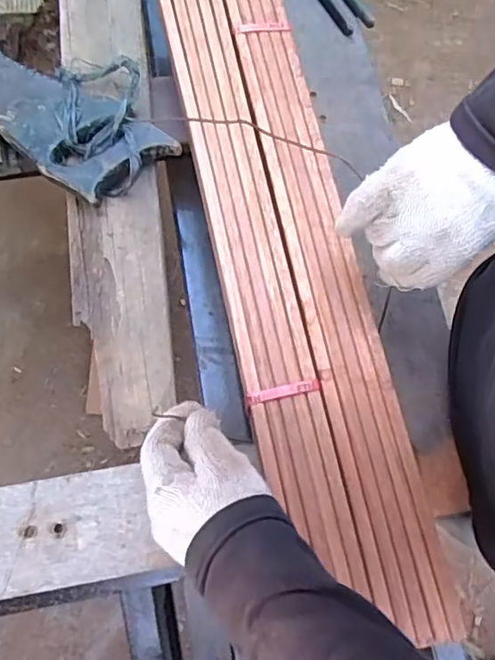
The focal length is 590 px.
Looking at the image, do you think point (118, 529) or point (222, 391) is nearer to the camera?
point (118, 529)

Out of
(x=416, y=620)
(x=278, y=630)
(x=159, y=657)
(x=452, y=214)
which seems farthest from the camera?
(x=159, y=657)

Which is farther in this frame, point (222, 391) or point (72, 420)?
point (72, 420)

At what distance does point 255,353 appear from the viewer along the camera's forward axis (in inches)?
19.52

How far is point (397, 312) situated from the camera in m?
0.581

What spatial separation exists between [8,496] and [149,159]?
33.6 centimetres

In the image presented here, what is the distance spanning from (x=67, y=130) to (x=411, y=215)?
0.352m

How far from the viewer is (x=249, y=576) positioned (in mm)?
362

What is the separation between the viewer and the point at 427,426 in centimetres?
55.2

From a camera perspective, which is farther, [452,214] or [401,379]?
[401,379]

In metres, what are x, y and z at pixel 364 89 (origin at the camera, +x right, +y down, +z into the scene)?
(0.134, -0.275, 0.652)

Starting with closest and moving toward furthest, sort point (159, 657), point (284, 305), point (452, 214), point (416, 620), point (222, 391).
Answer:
point (452, 214) < point (416, 620) < point (284, 305) < point (222, 391) < point (159, 657)

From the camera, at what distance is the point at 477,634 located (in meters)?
1.163

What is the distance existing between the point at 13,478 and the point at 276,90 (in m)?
1.051

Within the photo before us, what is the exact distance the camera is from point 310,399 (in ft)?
1.592

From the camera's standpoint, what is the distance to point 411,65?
155.7cm

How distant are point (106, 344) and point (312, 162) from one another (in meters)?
0.257

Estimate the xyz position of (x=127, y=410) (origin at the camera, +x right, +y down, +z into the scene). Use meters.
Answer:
(-0.106, 0.070, 0.528)

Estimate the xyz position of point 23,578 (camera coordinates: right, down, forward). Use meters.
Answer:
(-0.187, 0.207, 0.511)

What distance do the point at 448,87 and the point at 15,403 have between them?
1.357 metres

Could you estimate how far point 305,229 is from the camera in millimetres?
525

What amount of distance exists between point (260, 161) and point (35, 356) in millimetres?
976

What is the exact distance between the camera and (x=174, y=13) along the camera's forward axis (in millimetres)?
581
